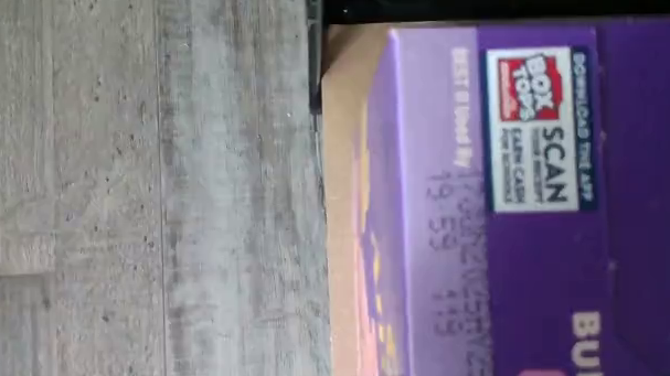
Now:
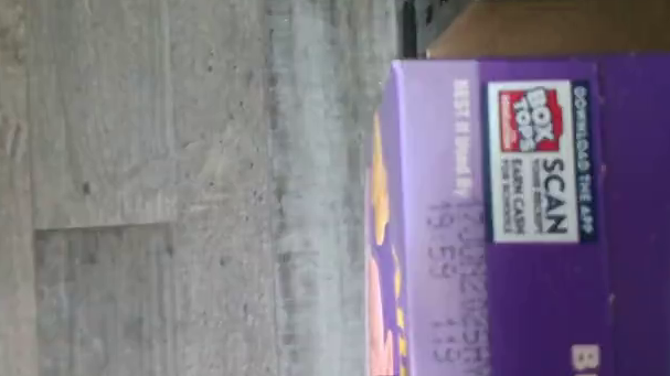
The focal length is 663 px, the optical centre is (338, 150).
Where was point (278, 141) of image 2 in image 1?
[173, 179]
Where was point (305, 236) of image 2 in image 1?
[201, 288]
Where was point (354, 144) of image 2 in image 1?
[260, 183]
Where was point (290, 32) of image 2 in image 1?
[189, 57]
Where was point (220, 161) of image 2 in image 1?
[106, 202]
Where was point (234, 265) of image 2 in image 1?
[119, 320]
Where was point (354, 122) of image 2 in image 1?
[260, 157]
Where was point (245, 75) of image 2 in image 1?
[137, 105]
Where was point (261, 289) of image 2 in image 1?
[149, 348]
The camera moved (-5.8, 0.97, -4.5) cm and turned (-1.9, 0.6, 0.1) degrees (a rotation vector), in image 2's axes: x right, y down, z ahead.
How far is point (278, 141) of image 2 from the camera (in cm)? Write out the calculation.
Same point in image 1: (173, 179)
Lens distortion: small
With the camera's turn undone = (173, 179) rotated by (1.9, -0.6, -0.1) degrees = (166, 157)
Shift in x = 166 - 278 = -112 px
Pixels from centre = 166 - 338 = -172 px
Depth = (focal length · move right - pixels from centre · move ahead) / shift = (663 · (-5.8) - (-172) · (-4.5)) / (-112) = (-3845.4 - 774) / (-112) = -4619.4 / (-112) = 41.2 cm
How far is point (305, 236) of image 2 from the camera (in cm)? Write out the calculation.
Same point in image 1: (201, 288)
Lens distortion: small
With the camera's turn undone = (201, 288) rotated by (1.9, -0.6, -0.1) degrees = (195, 266)
Shift in x = 195 - 305 = -110 px
Pixels from centre = 195 - 338 = -143 px
Depth = (focal length · move right - pixels from centre · move ahead) / shift = (663 · (-5.8) - (-143) · (-4.5)) / (-110) = (-3845.4 - 643.5) / (-110) = -4488.9 / (-110) = 40.8 cm
